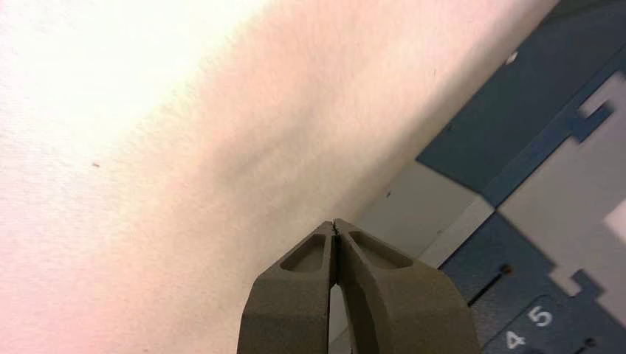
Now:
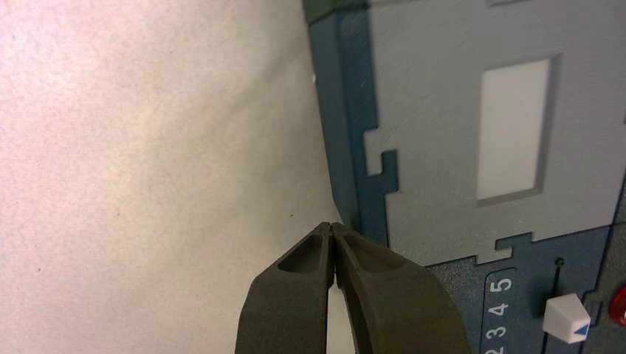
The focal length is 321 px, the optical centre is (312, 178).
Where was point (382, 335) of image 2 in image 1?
on the gripper
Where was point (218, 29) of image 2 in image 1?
[364, 160]
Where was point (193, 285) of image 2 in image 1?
out of view
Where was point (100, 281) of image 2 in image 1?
out of view
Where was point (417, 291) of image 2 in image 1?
on the gripper
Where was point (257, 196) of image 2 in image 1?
hidden
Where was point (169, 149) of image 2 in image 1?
hidden
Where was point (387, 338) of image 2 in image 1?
on the gripper
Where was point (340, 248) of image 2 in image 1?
on the gripper
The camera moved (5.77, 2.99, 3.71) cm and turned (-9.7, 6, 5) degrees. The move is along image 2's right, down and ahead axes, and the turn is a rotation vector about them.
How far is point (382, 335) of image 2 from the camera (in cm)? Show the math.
Match in image 1: it moves with the camera, so can't triangulate
Depth by eye ~ 7.0 cm
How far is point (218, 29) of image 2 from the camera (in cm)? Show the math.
Match in image 1: (364, 160)
Lens distortion: small
Without the rotation = (364, 160) rotated by (9.7, -6, -5) degrees = (327, 102)
Parallax in x = 327 - 218 = 109 px
Pixels from centre = 327 - 312 = 15 px
Depth = (focal length * move right - pixels from centre * move ahead) / parallax = (321 * 5.77 - 15 * 3.71) / 109 = (1852.17 - 55.65) / 109 = 1796.52 / 109 = 16.5 cm
